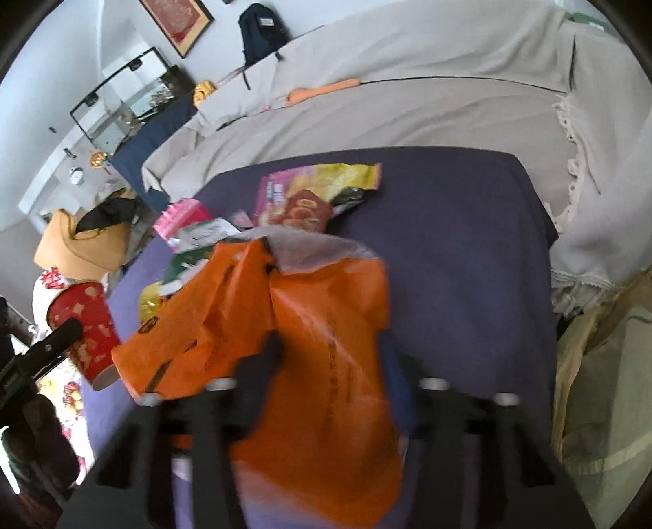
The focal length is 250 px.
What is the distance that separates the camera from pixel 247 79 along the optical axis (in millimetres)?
1007

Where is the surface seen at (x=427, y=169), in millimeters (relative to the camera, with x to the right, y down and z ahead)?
(97, -101, 214)

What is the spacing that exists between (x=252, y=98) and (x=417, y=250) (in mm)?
1431

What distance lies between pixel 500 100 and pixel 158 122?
230.8 cm

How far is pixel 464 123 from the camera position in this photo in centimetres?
30.4

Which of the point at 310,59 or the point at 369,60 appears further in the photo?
the point at 310,59

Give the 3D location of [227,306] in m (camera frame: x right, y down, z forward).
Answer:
(-0.041, 0.013, 0.098)

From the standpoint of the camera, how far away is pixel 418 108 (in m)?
0.38

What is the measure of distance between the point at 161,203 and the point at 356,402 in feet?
7.31

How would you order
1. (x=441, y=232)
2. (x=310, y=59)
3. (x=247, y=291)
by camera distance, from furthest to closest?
(x=310, y=59) → (x=441, y=232) → (x=247, y=291)

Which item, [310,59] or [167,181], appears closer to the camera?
[310,59]

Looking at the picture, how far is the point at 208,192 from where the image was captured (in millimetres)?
455

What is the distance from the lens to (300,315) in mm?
100

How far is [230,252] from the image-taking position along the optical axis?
116 millimetres

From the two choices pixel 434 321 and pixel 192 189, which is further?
pixel 192 189

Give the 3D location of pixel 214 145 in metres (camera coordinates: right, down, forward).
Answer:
(-0.558, -0.636, 1.038)

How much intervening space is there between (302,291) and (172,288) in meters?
0.09

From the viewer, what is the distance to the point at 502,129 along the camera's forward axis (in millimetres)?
264

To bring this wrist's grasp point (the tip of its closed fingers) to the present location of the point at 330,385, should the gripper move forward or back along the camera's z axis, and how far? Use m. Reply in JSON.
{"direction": "back", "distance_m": 0.039}

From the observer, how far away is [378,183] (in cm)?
22.8

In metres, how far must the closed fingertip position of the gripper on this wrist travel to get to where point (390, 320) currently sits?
0.04

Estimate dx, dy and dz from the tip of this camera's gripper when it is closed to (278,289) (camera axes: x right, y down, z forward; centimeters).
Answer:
(-2.2, -3.0, -2.2)

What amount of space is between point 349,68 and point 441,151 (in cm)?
76.1

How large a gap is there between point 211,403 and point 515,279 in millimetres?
160

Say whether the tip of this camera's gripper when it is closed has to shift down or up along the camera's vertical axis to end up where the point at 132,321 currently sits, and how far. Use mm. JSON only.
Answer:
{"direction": "down", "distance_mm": 29}

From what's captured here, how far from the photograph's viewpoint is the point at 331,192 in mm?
228

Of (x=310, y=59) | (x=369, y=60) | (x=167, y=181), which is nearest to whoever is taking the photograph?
(x=369, y=60)
